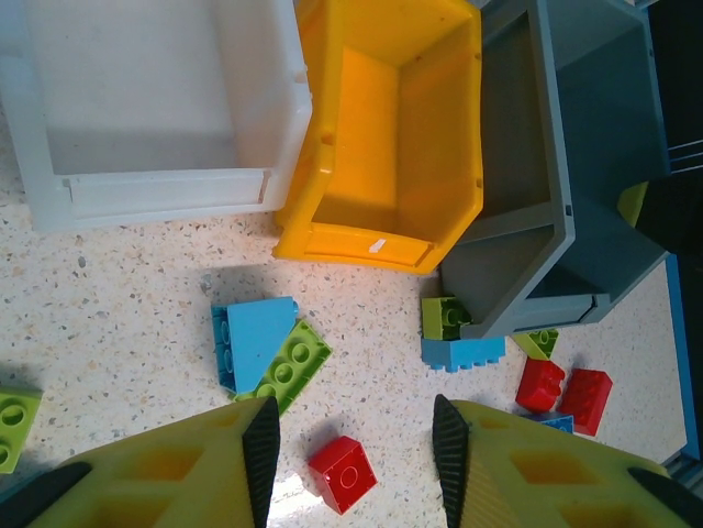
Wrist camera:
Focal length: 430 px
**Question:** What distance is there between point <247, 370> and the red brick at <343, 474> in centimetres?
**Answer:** around 9.7cm

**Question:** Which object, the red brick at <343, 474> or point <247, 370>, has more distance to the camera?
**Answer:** the red brick at <343, 474>

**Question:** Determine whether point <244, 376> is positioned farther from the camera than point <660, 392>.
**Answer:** no

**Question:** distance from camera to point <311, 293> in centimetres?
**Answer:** around 28.8cm

